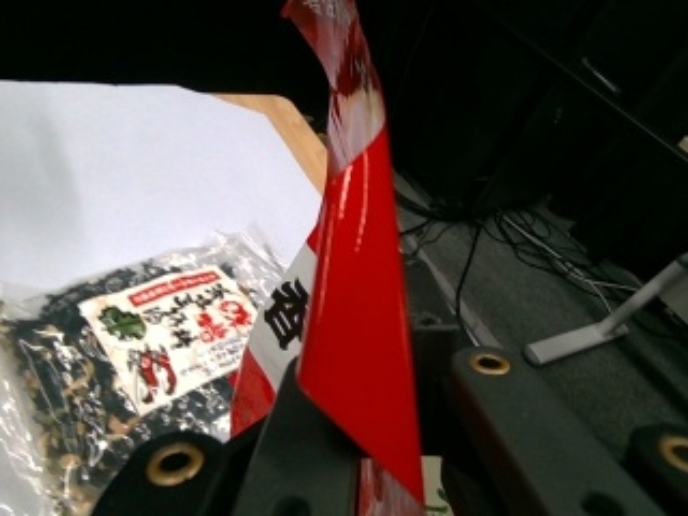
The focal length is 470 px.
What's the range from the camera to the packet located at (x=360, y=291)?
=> The camera is 0.2 feet from the packet located at (x=360, y=291).
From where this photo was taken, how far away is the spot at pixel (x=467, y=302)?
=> Estimated at 5.2 feet.
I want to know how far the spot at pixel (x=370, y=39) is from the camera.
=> The depth is 4.9 feet.
